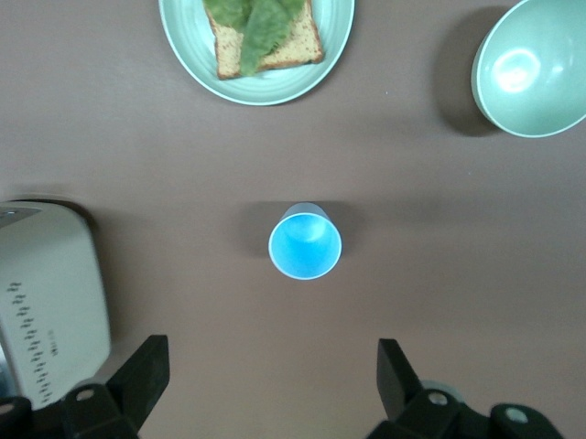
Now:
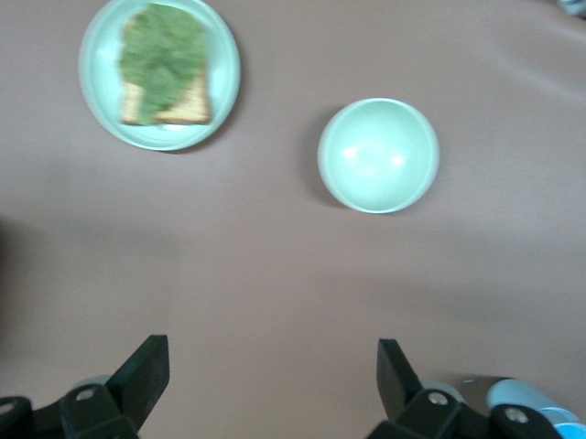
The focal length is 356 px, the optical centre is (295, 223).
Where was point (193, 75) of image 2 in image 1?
[301, 1]
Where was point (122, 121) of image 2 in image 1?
[219, 76]
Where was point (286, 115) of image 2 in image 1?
[411, 34]
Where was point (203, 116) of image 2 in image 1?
[315, 53]
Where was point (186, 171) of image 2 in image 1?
[299, 123]
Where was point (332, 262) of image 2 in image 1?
[473, 199]
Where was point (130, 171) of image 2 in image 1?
[234, 134]
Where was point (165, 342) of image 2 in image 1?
on the gripper
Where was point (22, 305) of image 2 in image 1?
[145, 295]
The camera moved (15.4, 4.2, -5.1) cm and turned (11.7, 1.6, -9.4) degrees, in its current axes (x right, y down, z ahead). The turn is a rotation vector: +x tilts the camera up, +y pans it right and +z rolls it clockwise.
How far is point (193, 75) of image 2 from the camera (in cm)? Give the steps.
Same point in image 1: (301, 1)
Lens distortion: small
Corrected for the turn = (301, 1) rotated by (-11.7, -1.6, 9.4) degrees = (318, 94)
Shift in x = 318 - 193 = 125 px
Pixels from centre = 318 - 295 = 23 px
Depth = (focal length * move right - pixels from centre * move ahead) / shift = (356 * 15.4 - 23 * (-5.1)) / 125 = (5482.4 - (-117.3)) / 125 = 5599.7 / 125 = 44.8 cm
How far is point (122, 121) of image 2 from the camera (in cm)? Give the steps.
Same point in image 1: (219, 76)
Lens distortion: small
Corrected for the turn = (219, 76) rotated by (-11.7, -1.6, 9.4) degrees = (232, 144)
Shift in x = 232 - 122 = 110 px
Pixels from centre = 232 - 295 = -63 px
Depth = (focal length * move right - pixels from centre * move ahead) / shift = (356 * 15.4 - (-63) * (-5.1)) / 110 = (5482.4 - 321.3) / 110 = 5161.1 / 110 = 46.9 cm
